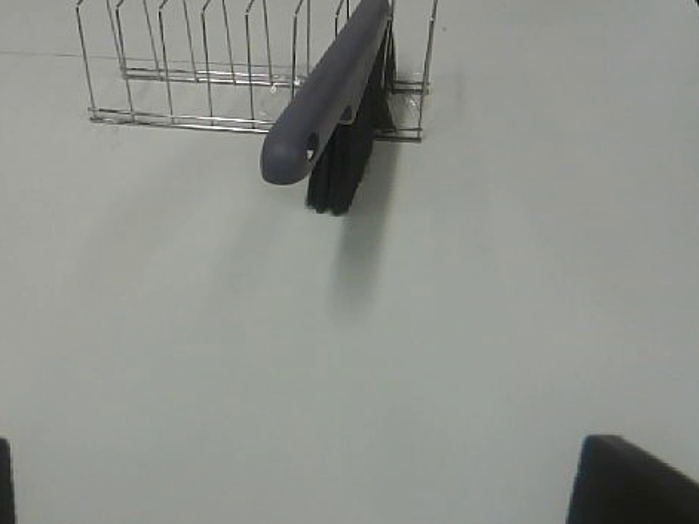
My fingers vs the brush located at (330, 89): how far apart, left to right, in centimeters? 3.2 right
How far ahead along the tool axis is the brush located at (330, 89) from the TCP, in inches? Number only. 15.1
